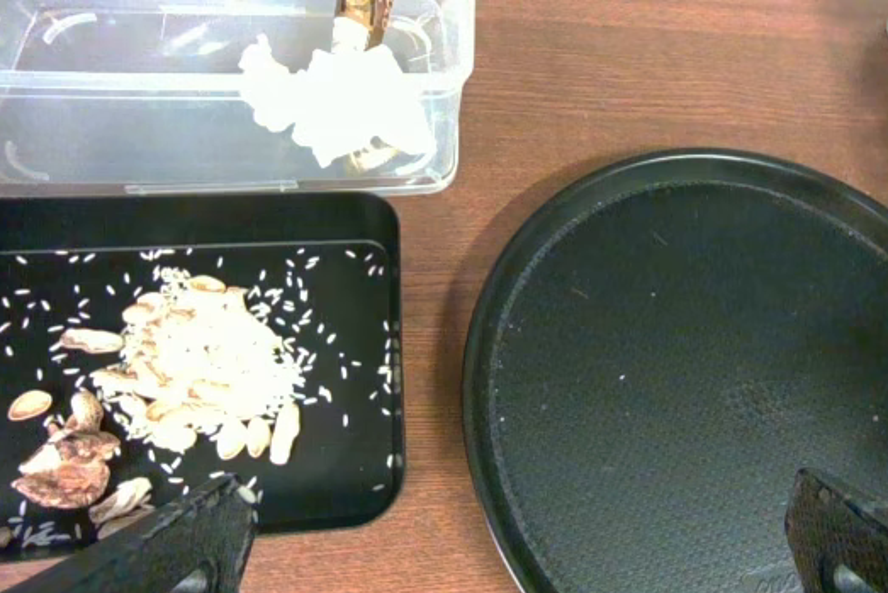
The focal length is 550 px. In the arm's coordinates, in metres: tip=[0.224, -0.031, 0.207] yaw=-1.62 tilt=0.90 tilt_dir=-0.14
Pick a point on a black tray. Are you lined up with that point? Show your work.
Black tray: at (245, 231)
Where the gripper would land if lowered vertically: (473, 545)
Gap right in the image ≈ -0.150 m
Gap up in the image ≈ 0.175 m
Image right, in the arm's axes = (cos(yaw), sin(yaw)) = (cos(-1.62), sin(-1.62)) = (-0.049, -0.999)
Image up, in the arm's axes = (-sin(yaw), cos(yaw)) = (0.999, -0.049)
Move = gap right × image right + gap up × image up = -0.150 × (-0.049, -0.999) + 0.175 × (0.999, -0.049) = (0.182, 0.141) m
Goal = tip + move = (0.224, -0.031) + (0.182, 0.141) = (0.406, 0.110) m
Distance to move = √(0.182² + 0.141²) = 0.230 m
Lined up (within 0.02 m)? 0.230 ≥ 0.02, so no
